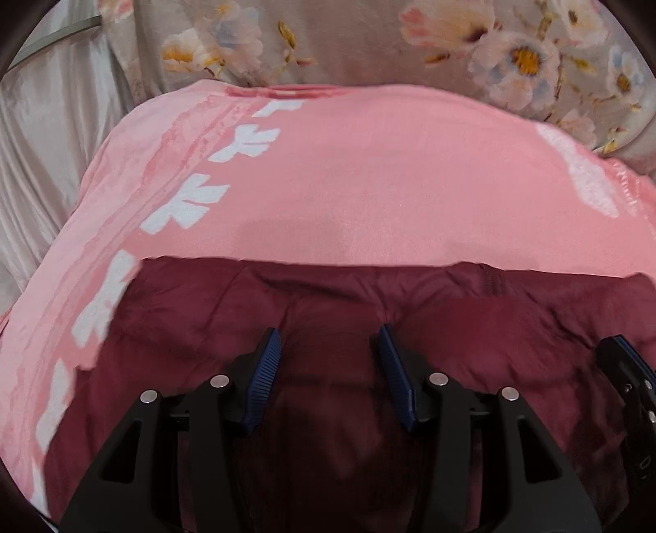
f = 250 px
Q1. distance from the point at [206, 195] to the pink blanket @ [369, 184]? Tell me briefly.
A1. The distance from the point at [206, 195] to the pink blanket @ [369, 184] is 187 mm.

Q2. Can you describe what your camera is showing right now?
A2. Black gripper fingers with blue pads are held over a shiny dark red padded fabric item, with a pink and white patterned cloth and a floral fabric behind it.

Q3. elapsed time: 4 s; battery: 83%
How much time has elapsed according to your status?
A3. 4 seconds.

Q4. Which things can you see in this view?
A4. I can see a dark red padded item, a pink and white cloth, a floral fabric, a pale grey fabric and black gripper fingers with blue pads.

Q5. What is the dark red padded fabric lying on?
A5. The pink and white cloth.

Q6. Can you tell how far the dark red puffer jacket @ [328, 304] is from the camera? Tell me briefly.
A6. The dark red puffer jacket @ [328, 304] sits 137 mm from the camera.

